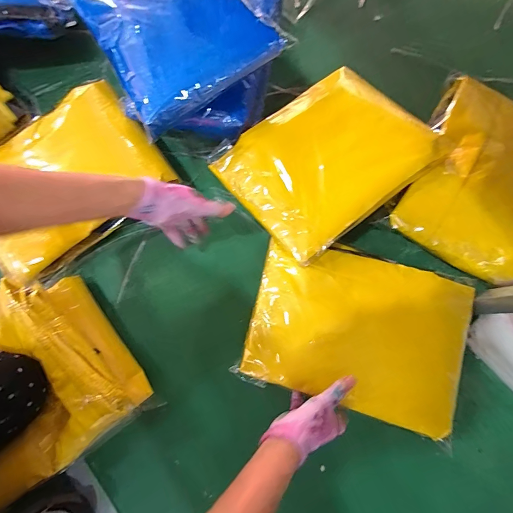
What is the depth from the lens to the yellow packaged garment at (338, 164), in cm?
52.4
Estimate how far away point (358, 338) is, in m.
0.46
